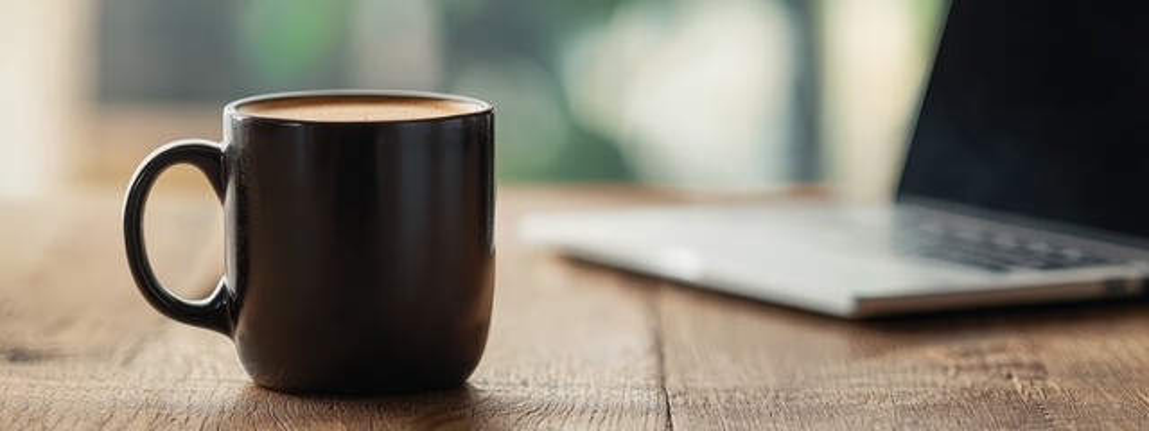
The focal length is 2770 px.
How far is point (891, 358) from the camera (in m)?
0.971
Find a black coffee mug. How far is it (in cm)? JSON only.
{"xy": [343, 243], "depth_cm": 87.4}
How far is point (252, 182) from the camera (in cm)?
88.0
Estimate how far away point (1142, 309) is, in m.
1.064
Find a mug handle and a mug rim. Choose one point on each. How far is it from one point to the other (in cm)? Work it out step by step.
Mug handle: at (139, 250), depth ~ 90.4 cm
Mug rim: at (356, 92), depth ~ 93.0 cm
Gap across the image ~ 8.7 cm
Depth gap = 93.0 - 90.4 = 2.6 cm
Straight-line distance = sqrt(gap across the image**2 + depth gap**2) = sqrt(8.7**2 + 2.6**2) = 9.1 cm
